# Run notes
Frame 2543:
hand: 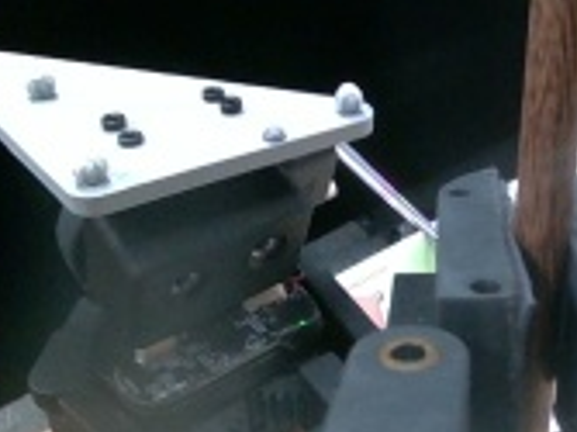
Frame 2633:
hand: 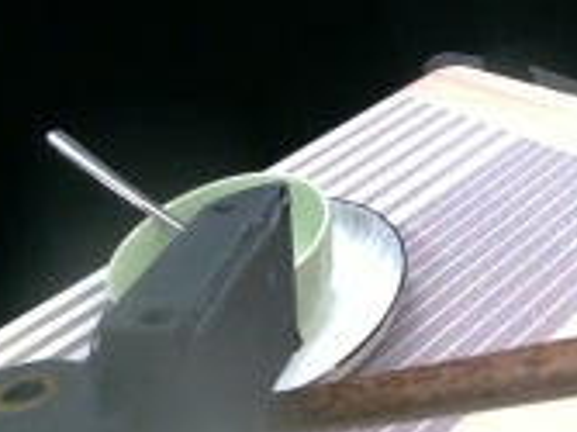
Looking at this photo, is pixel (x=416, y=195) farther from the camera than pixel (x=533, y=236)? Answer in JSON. {"value": true}
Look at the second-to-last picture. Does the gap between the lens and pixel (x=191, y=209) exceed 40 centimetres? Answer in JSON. {"value": false}
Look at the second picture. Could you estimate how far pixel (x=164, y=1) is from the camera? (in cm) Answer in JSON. {"value_cm": 135.4}
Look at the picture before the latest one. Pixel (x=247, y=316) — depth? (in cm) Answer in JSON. {"value_cm": 18.3}
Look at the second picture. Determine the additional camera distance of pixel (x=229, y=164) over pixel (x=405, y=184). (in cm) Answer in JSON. {"value_cm": 102.0}
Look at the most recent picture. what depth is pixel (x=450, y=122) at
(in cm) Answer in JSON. {"value_cm": 59.1}
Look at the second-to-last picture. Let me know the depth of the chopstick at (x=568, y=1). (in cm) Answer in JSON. {"value_cm": 7.5}
